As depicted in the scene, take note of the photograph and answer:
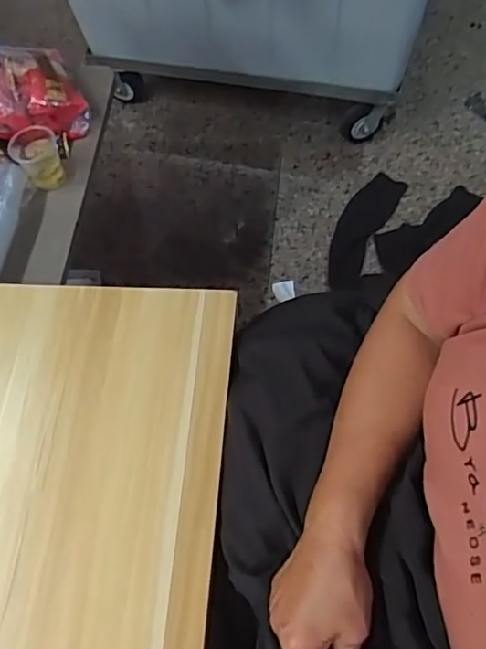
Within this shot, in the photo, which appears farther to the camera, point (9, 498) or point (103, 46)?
point (103, 46)

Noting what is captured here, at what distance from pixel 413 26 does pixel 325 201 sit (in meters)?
0.418

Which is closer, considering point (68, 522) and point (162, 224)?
point (68, 522)

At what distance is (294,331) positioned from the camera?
50.2 centimetres

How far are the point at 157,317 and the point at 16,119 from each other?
0.481 metres

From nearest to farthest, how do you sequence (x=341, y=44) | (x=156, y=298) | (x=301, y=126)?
1. (x=156, y=298)
2. (x=341, y=44)
3. (x=301, y=126)

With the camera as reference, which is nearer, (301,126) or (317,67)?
(317,67)

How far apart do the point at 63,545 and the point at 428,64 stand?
1.567 m

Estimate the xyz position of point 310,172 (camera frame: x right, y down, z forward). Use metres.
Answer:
(0.171, -0.389, 1.467)

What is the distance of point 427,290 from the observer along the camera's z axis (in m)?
0.401

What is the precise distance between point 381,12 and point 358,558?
3.679ft

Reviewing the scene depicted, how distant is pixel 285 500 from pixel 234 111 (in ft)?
4.324

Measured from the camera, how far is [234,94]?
1554 mm

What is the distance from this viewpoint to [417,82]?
61.19 inches

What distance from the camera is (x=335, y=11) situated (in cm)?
117.3

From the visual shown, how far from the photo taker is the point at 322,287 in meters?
1.337

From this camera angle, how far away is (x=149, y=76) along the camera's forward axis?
5.012 ft

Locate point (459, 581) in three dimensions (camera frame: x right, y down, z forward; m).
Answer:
(0.120, 0.143, 0.326)

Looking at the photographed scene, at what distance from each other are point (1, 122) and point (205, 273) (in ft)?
2.057

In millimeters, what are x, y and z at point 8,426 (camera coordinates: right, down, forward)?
(-207, 90, 502)

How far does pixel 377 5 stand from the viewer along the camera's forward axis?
115.1 centimetres

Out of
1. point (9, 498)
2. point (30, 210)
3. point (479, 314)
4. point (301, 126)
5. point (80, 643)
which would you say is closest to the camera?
point (479, 314)

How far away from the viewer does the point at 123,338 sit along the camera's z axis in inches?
21.05
